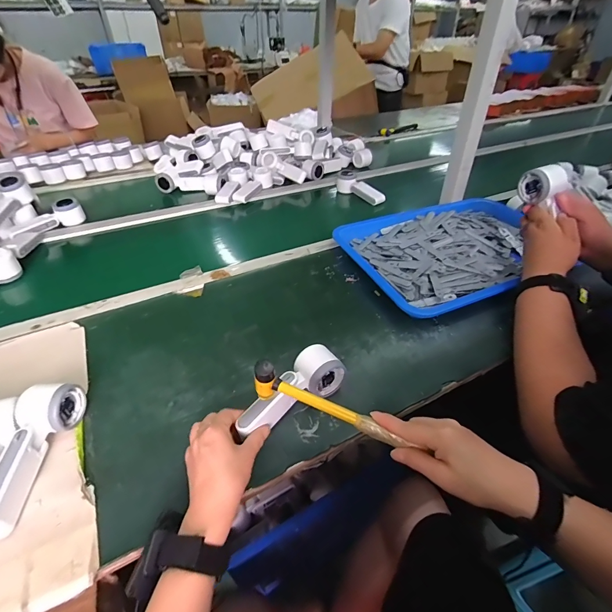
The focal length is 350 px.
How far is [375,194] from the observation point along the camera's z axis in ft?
3.196

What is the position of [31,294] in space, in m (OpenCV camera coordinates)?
(-0.730, -0.032, 0.921)

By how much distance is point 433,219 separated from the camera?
822 millimetres

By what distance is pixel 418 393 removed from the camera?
0.497m

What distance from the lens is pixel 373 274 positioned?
0.662 meters

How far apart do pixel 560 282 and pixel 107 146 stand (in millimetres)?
1515

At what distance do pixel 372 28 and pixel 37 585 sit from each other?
2.910 m

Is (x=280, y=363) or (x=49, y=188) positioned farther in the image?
(x=49, y=188)

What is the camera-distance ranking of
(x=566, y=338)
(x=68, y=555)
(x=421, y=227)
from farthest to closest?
(x=421, y=227) → (x=566, y=338) → (x=68, y=555)

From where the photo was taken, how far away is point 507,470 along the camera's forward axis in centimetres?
32.4

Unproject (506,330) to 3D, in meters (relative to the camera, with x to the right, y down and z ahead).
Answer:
(0.340, 0.042, 0.590)

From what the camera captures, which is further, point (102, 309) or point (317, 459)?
point (102, 309)

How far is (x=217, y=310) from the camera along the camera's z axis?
2.074 ft

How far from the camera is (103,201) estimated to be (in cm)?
125.6

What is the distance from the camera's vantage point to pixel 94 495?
0.391m

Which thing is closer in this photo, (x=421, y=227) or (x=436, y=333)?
(x=436, y=333)

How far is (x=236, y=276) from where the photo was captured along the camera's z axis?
698 millimetres

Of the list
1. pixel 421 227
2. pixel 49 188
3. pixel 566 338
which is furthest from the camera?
pixel 49 188

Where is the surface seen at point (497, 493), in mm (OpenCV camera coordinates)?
(172, 168, 311)

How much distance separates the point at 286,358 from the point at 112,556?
0.306 meters

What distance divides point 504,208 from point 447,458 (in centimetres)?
77.8

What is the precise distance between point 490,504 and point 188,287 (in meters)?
0.581

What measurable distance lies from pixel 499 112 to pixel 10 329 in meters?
2.461
